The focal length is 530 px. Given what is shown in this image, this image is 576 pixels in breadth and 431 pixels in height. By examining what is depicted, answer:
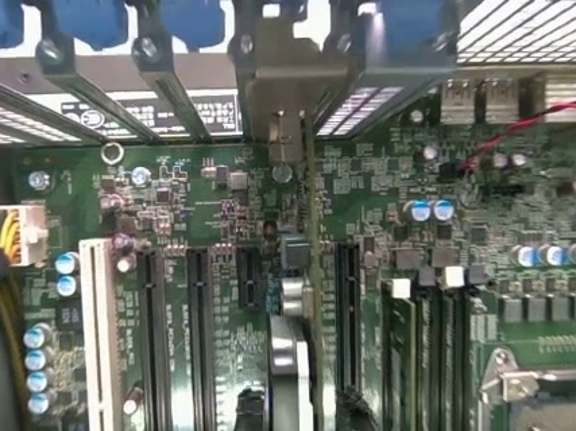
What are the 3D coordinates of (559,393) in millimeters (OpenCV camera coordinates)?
(118, 78, 228)

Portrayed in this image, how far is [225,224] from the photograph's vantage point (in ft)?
0.726

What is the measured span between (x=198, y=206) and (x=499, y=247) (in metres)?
0.129

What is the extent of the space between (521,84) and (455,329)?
0.102 m

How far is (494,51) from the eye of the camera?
6.93 inches

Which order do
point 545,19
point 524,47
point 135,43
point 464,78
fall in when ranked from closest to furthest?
point 135,43, point 545,19, point 524,47, point 464,78

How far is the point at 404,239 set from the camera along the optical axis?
22.6cm

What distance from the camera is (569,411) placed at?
0.228m

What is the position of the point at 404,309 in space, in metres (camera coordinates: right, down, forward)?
(0.047, 0.038, 0.214)

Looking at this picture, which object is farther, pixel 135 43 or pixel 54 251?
pixel 54 251

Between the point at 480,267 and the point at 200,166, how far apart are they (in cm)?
12.0

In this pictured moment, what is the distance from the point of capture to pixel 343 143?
22.5 centimetres

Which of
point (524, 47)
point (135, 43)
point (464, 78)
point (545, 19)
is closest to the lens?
point (135, 43)

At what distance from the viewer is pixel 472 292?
8.54 inches

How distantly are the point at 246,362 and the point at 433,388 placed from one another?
8.1 centimetres

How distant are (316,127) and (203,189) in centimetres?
5.7

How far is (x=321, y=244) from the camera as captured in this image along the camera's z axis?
0.731ft

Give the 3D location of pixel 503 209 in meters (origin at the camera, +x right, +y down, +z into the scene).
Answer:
(0.092, -0.002, 0.229)

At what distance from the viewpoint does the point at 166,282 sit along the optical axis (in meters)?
0.219

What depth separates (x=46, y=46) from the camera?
0.360ft

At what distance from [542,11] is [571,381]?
6.44 inches

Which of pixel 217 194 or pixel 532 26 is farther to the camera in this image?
pixel 217 194
